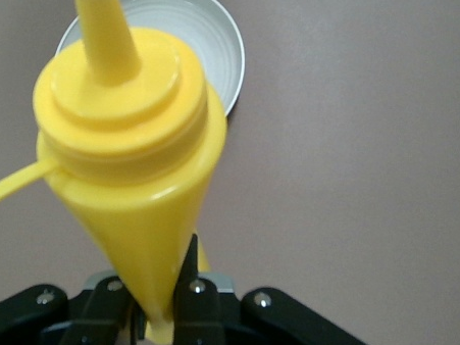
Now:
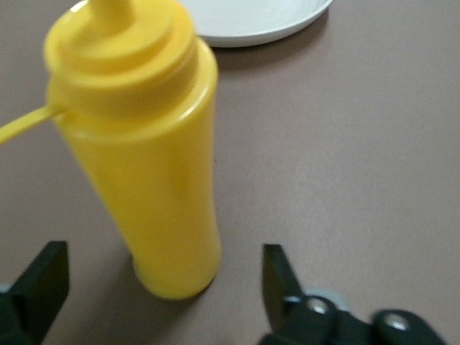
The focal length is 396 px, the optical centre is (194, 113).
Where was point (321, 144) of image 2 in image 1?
[220, 241]
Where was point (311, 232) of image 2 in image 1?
hidden
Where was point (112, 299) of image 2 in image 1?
out of view
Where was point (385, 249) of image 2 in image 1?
hidden
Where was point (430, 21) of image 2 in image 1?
[323, 96]
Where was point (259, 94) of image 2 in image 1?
hidden
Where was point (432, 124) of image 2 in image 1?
[302, 215]
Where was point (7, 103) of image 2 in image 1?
[0, 221]
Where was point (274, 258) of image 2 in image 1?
on the gripper
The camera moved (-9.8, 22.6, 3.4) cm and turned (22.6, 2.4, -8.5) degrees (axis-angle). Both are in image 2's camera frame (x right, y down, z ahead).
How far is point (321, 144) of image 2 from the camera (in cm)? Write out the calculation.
In image 1: (220, 241)
Lens distortion: small
Without the rotation = (220, 241) rotated by (-22.6, -2.4, 8.5) degrees = (170, 453)
Parallax in y = 453 - 144 = 309 px
Pixels from centre = 453 - 113 = 340 px
Depth = (focal length · move down - pixels from centre · move ahead) / parallax = (396 · 22.6 - 340 · 3.4) / 309 = (8949.6 - 1156) / 309 = 7793.6 / 309 = 25.2 cm
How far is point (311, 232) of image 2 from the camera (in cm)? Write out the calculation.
In image 1: hidden, so can't triangulate
Depth by eye ≈ 21.4 cm
